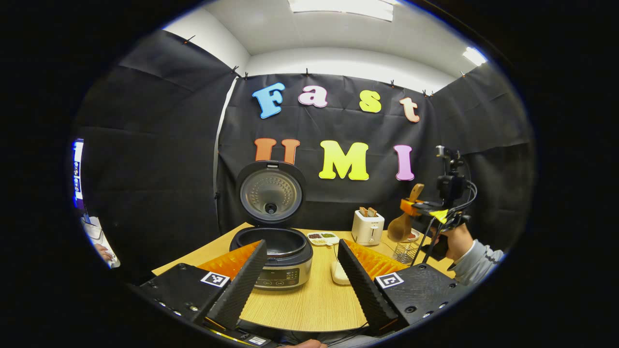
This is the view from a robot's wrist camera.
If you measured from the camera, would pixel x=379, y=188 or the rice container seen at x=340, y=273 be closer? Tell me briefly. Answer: The closer one is the rice container seen at x=340, y=273.
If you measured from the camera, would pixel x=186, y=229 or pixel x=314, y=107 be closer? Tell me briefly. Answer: The closer one is pixel x=186, y=229.
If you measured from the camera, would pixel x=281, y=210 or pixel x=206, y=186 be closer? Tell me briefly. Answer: The closer one is pixel x=281, y=210.
